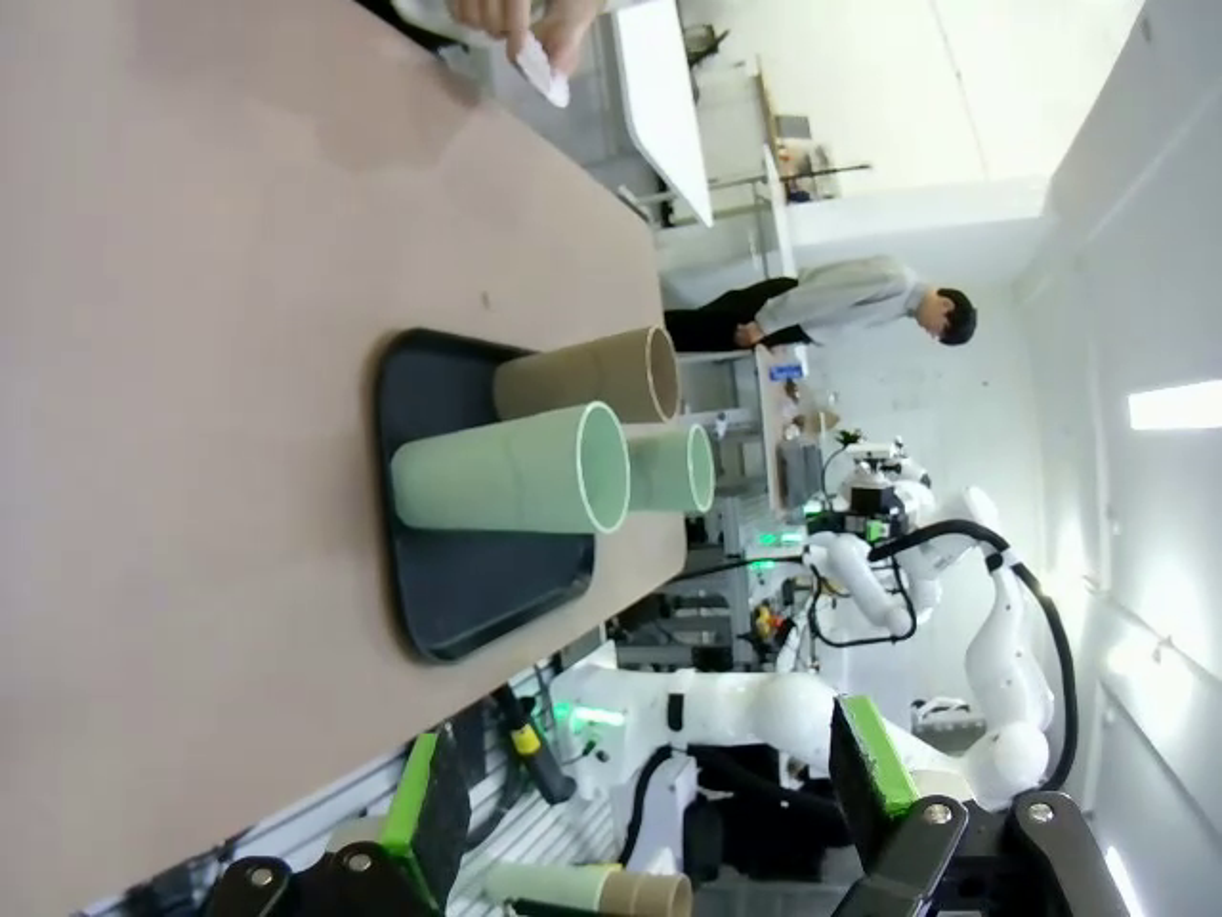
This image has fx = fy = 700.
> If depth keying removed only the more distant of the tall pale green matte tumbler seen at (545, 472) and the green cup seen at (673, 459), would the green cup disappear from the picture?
yes
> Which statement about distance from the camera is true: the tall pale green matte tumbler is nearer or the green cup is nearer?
the tall pale green matte tumbler is nearer
